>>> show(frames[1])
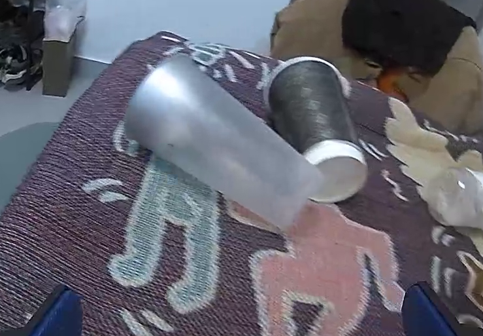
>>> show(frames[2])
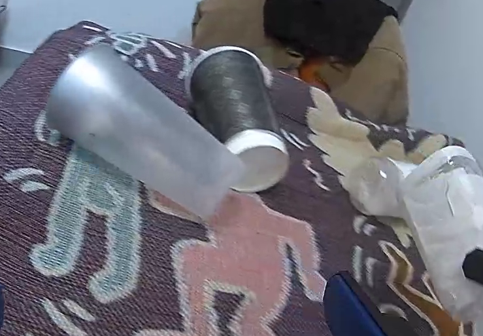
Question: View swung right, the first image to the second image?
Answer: Yes

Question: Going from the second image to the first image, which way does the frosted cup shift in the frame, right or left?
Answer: Right

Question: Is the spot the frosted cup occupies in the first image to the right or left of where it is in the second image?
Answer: Right

